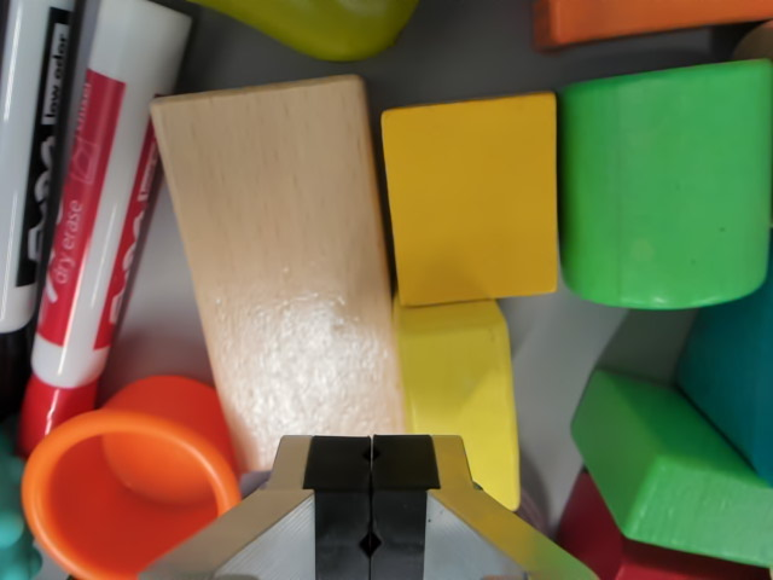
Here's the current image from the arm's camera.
From the image, the width of the yellow cube at 471,163 is estimated at 3.3 cm.
The distance from the camera to the orange block at 562,21 is 12.3 cm.
